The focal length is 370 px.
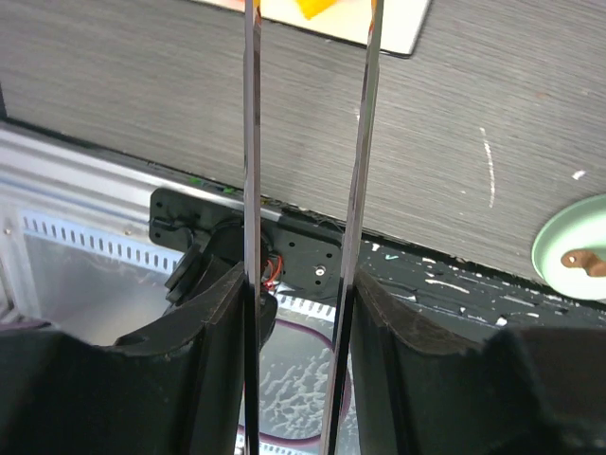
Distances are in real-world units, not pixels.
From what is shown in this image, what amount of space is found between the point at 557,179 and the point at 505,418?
13.78 inches

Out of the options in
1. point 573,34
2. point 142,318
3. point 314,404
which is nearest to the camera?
point 573,34

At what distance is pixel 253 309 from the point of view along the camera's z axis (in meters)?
0.128

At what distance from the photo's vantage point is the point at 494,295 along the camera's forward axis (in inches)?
15.70

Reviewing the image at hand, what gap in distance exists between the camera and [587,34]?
0.258 metres

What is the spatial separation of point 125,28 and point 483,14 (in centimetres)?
27.1

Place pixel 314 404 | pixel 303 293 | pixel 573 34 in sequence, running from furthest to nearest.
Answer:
pixel 314 404 > pixel 303 293 > pixel 573 34

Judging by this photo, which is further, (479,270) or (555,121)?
(479,270)

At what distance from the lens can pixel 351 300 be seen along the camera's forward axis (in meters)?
0.119

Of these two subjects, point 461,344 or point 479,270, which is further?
point 479,270

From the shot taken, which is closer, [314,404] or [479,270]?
[479,270]

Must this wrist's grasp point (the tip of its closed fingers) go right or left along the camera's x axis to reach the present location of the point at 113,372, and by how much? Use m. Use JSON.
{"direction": "left", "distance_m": 0.021}

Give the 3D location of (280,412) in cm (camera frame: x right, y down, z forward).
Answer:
(-3.6, 28.7, 57.8)

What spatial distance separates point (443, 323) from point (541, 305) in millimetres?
104

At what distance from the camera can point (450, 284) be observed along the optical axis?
1.305 feet

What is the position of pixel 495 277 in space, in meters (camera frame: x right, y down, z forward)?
(0.203, 0.050, 0.389)

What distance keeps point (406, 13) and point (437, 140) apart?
10.6 cm

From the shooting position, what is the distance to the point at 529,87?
0.281 m

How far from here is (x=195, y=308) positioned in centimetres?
9.5

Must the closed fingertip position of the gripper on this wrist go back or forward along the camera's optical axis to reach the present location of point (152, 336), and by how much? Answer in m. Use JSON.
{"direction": "back", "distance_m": 0.074}

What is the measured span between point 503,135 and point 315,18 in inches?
6.99

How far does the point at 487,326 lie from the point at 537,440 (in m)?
0.441

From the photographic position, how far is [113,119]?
0.339m

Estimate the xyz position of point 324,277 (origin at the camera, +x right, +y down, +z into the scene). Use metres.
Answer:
(0.023, 0.052, 0.407)

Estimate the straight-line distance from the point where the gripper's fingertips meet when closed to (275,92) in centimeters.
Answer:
20.6

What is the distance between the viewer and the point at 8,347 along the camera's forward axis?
0.034m

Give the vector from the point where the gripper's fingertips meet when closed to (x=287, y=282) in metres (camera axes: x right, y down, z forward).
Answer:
(-0.016, 0.043, 0.268)
